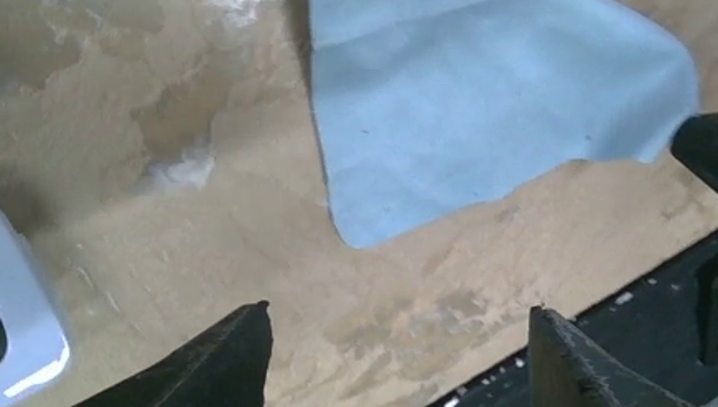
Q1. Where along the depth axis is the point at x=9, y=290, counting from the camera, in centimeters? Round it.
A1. 16cm

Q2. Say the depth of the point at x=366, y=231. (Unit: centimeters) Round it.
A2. 22cm

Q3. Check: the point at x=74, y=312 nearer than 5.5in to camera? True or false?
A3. False

